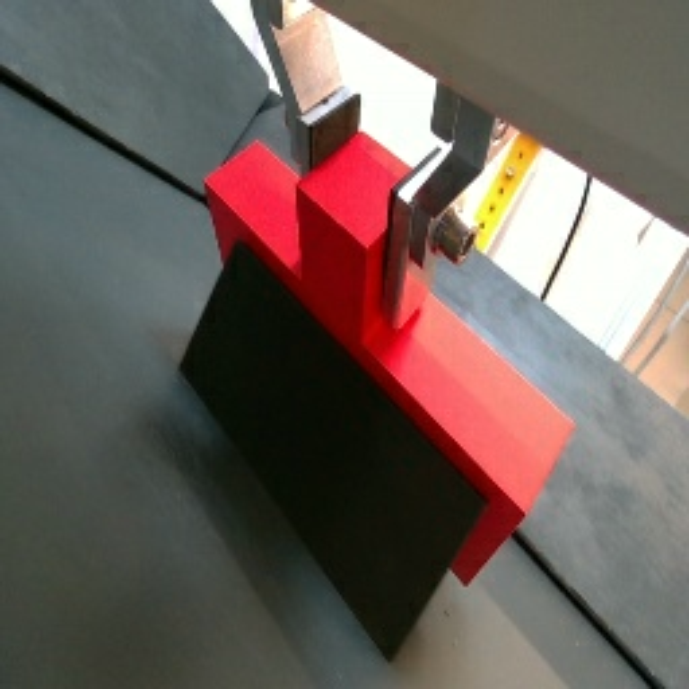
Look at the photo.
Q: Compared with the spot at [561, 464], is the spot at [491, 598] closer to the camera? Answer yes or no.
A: yes
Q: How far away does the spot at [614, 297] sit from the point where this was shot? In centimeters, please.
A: 49.1
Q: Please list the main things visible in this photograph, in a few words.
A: Metal gripper jaws, a held object, a grey surface, a yellow strip with holes, a thin dark cable
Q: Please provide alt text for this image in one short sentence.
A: A metal gripper holds a red block with a flat black panel over a grey surface.
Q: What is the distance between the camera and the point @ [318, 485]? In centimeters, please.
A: 14.6
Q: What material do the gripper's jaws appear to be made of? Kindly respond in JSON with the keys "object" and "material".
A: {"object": "gripper jaws", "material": "metal"}
